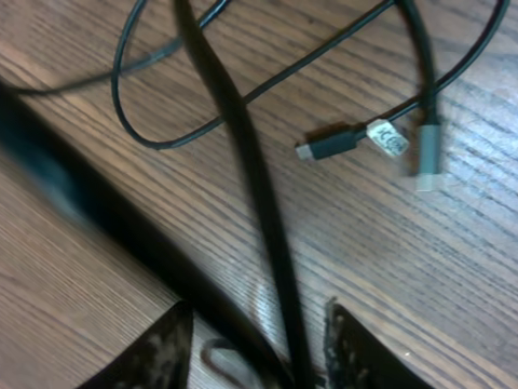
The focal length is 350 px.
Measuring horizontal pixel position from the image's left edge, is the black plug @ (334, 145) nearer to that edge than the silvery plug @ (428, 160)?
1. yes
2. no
1.
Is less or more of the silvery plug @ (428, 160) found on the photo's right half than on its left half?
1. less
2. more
2.
